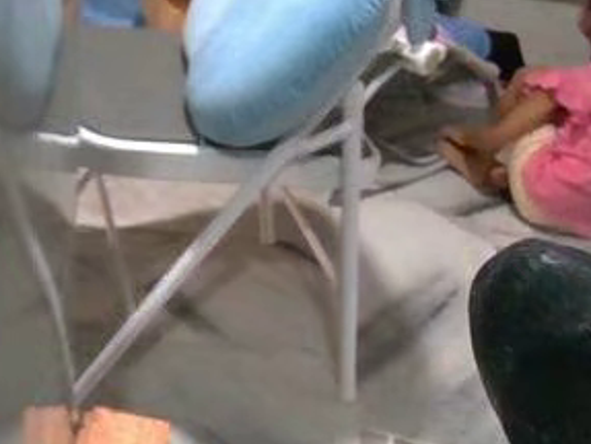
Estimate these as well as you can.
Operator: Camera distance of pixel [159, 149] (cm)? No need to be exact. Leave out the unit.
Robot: 91
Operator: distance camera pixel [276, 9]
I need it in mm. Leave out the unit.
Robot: 892
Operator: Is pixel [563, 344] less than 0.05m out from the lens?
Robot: nope
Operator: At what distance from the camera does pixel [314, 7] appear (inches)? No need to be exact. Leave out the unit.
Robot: 33
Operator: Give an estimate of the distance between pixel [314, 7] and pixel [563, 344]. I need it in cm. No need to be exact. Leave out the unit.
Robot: 80
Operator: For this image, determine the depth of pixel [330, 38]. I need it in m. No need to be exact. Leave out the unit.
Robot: 0.84
